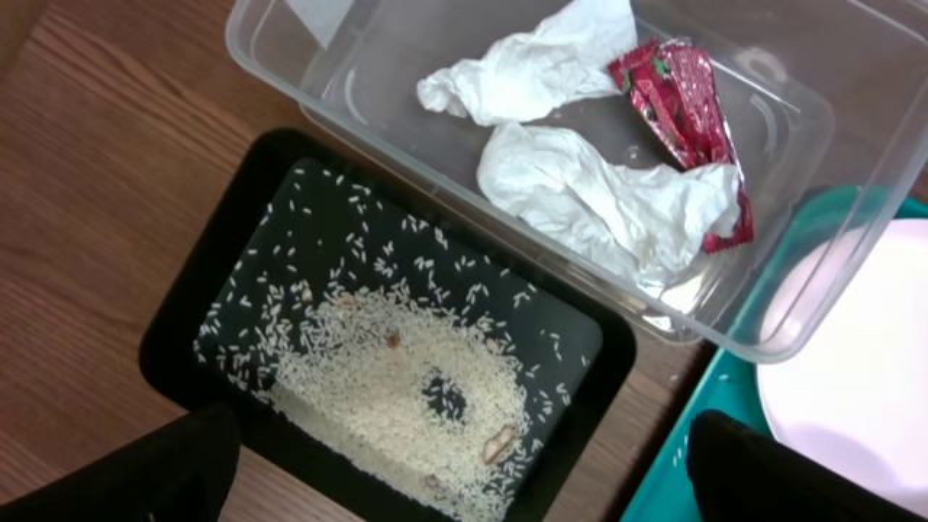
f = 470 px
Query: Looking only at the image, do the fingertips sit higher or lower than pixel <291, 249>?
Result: Lower.
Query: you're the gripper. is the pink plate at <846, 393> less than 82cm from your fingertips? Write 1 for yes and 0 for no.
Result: 1
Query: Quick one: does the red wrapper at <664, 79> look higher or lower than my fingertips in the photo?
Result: Higher.
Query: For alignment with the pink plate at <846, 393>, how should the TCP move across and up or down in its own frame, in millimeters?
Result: Right by 248mm and down by 139mm.
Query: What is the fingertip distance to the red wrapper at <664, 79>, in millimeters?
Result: 264mm.
